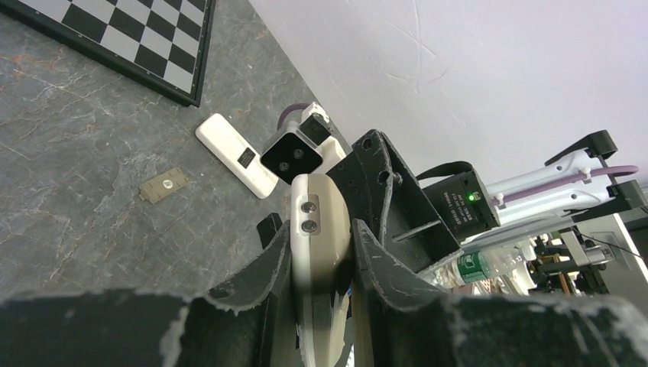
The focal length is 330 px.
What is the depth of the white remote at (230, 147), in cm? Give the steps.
Actual span ≈ 13.2 cm
Opposite edges: (204, 121), (272, 189)
Span in the image = √((272 - 204)² + (189 - 121)²) = 96 px
Distance = focal length · actual span / span in the image = 330 · 13.2 / 96 = 45.4 cm
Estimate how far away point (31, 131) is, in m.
0.299
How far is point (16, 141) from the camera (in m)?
0.287
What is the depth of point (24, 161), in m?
0.286
